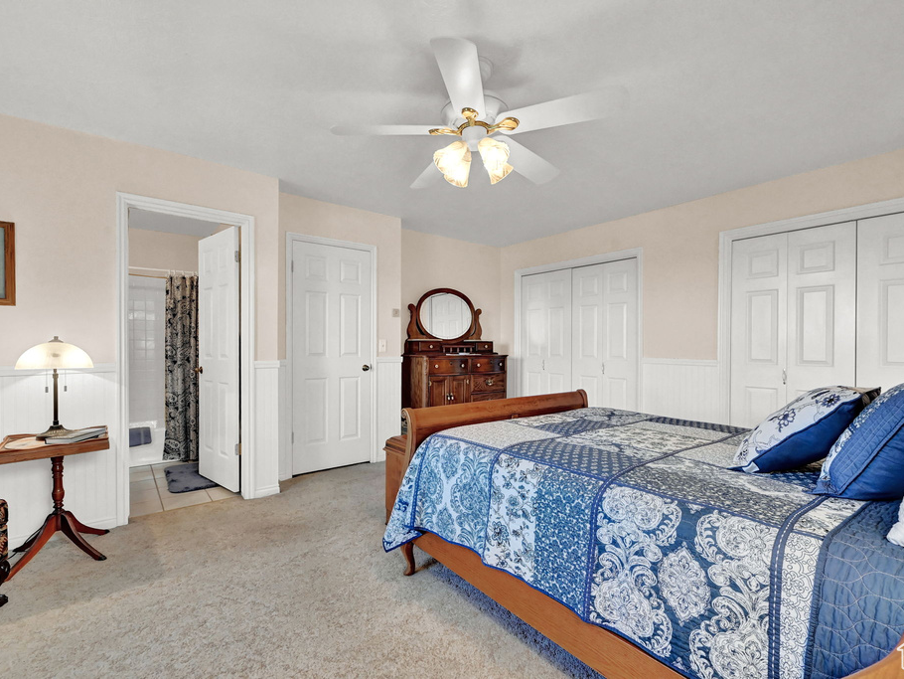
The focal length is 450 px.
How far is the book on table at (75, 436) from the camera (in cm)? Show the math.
Endpoints: (45, 442), (106, 430)
True size ≈ 33.7 cm
Size in the image = √((106 - 45)² + (442 - 430)²) = 62 px
Distance = focal length × true size / size in the image = 450 × 33.7 / 62 = 244.6 cm
